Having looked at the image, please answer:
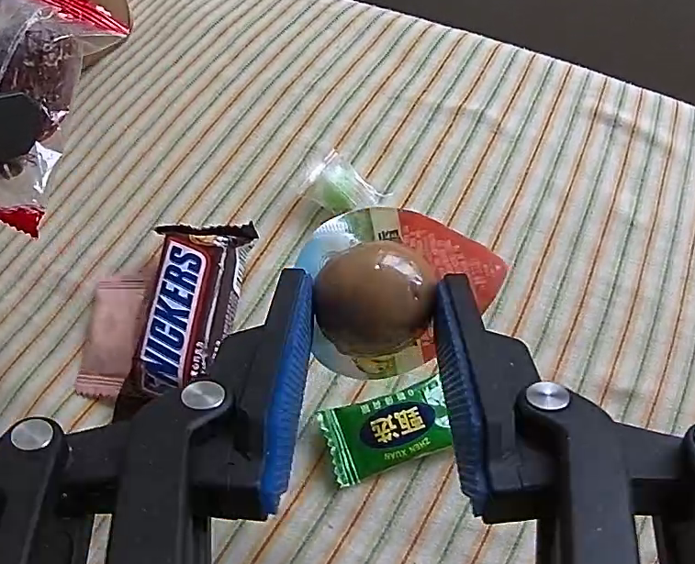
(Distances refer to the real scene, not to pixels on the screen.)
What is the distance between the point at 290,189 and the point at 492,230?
0.08 m

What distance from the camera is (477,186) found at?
21.5 cm

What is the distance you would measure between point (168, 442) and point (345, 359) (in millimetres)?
68

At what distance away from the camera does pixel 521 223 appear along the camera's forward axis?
8.10 inches

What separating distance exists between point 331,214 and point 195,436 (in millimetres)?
145

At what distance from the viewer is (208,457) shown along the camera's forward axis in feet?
0.25

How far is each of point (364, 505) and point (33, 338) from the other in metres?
0.13

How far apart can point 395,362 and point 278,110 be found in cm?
15.0

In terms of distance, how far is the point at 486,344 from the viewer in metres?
0.10

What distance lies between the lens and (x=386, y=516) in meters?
0.16

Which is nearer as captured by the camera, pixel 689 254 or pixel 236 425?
pixel 236 425

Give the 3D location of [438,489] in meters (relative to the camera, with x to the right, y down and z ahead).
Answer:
(0.026, 0.065, 0.164)

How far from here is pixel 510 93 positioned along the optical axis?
237 mm

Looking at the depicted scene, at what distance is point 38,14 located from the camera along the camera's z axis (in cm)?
14.2

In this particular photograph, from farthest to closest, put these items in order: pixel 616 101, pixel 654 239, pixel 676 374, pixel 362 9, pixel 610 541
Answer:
pixel 362 9
pixel 616 101
pixel 654 239
pixel 676 374
pixel 610 541

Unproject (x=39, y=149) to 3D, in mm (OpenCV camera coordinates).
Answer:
(-94, -35, 150)

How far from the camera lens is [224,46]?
0.866ft

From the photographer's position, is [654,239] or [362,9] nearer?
[654,239]

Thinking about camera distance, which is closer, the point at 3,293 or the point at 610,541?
the point at 610,541

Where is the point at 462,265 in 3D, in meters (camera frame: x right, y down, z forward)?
(0.025, -0.003, 0.125)

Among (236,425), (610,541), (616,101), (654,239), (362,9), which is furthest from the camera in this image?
(362,9)

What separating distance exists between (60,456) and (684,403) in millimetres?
180

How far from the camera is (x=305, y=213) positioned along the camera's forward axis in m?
0.21
